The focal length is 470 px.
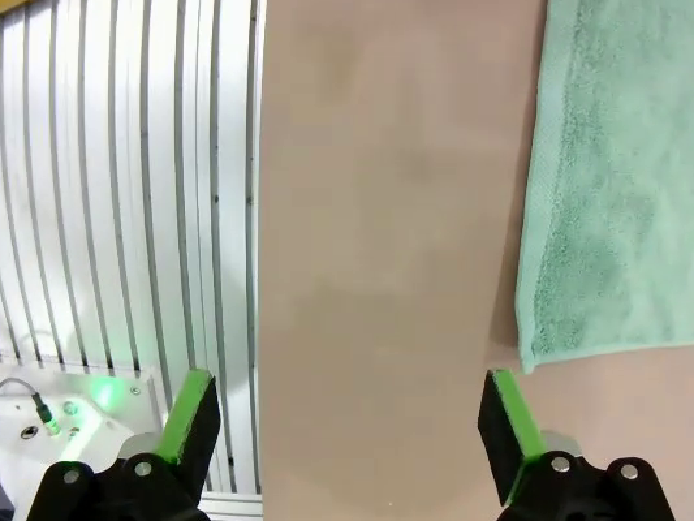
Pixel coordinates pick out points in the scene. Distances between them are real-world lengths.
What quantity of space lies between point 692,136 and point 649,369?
0.189 meters

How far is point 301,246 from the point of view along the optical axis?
26.4 cm

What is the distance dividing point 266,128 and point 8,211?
31.5cm

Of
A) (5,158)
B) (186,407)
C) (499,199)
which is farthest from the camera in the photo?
(5,158)

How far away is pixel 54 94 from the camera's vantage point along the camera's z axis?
340 millimetres

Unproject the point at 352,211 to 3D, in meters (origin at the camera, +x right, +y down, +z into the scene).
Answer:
(0.003, -0.027, 0.259)

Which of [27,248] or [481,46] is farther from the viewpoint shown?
[27,248]

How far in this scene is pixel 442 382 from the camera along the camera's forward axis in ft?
1.008

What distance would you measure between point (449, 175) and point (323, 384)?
0.503 ft

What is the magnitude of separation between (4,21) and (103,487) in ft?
1.419

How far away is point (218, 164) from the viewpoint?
14.95 inches

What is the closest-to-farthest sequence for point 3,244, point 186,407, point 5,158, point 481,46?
point 186,407, point 481,46, point 5,158, point 3,244

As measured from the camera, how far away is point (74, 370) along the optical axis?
436 mm

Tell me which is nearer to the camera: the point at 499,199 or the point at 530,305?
the point at 499,199

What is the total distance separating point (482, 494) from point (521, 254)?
21.8 centimetres

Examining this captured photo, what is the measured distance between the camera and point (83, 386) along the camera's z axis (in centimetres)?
43.1

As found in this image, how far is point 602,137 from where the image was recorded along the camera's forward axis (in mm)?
254

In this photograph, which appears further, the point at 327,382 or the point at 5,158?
the point at 5,158

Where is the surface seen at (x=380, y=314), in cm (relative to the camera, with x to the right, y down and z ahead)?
(2.1, 3.3, 28.4)

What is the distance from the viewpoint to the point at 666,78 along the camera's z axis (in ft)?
0.794

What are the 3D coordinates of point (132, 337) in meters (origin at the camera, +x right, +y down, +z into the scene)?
(-0.211, 0.077, 0.428)

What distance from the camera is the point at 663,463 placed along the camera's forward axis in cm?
38.2

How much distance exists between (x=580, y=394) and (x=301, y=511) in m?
0.240
